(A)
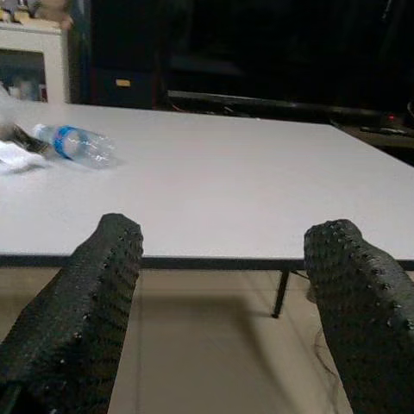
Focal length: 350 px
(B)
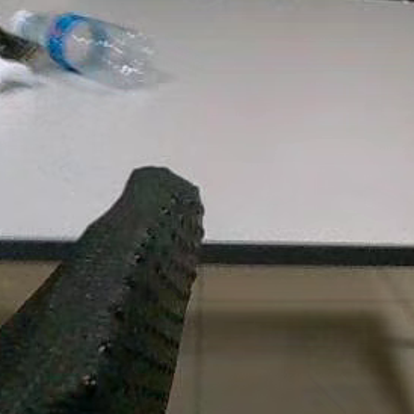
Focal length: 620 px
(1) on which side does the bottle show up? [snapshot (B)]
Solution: left
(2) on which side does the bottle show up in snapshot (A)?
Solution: left
